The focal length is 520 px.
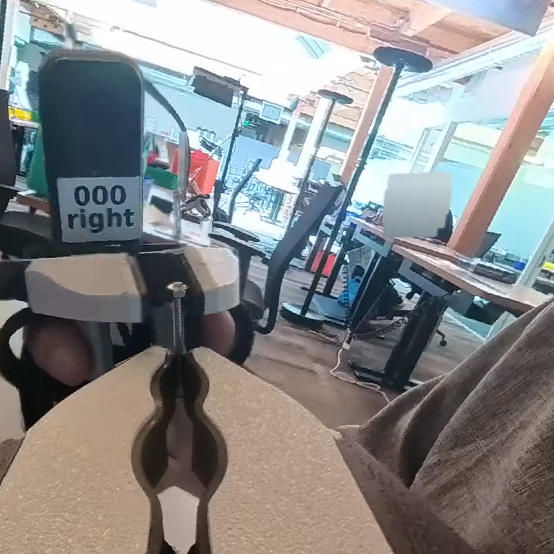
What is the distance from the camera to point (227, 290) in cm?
13.3

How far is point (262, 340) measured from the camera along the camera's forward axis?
3.511m

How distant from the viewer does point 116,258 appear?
135mm

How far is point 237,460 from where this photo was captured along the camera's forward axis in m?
0.086

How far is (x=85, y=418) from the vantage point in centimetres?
9.2

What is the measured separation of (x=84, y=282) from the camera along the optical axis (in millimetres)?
131

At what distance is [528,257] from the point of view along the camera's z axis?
5.519 m
